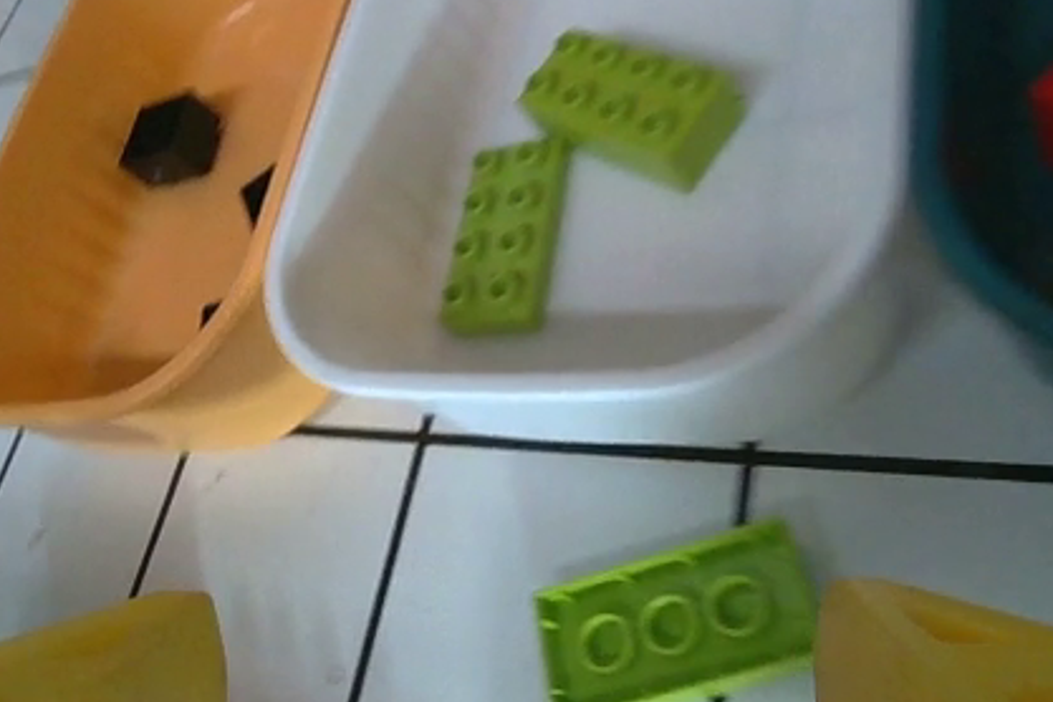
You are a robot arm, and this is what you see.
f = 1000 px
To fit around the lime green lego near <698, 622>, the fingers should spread thirty-two millimetres.
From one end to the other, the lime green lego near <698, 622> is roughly sixty-four millimetres.
